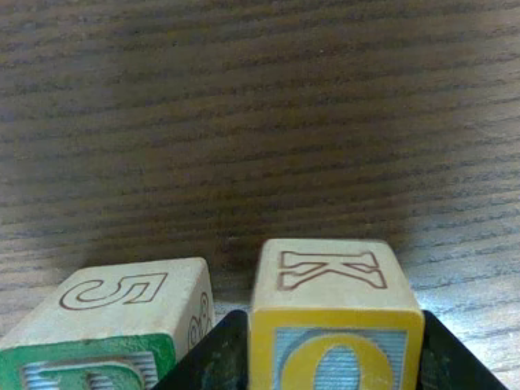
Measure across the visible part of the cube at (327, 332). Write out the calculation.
Actual span ≈ 2.8 cm
Opposite edges: (251, 331), (421, 334)
Span in the image = sqrt((421 - 251)^2 + (334 - 331)^2) = 170 px
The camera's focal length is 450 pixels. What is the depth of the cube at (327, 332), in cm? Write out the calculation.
Depth = focal length * actual span / span in the image = 450 * 2.8 / 170 = 7.4 cm
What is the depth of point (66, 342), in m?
0.072
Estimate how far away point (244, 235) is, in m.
0.102
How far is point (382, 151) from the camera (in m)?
0.099
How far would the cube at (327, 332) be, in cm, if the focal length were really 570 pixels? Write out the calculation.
Depth = focal length * actual span / span in the image = 570 * 2.8 / 170 = 9.4 cm
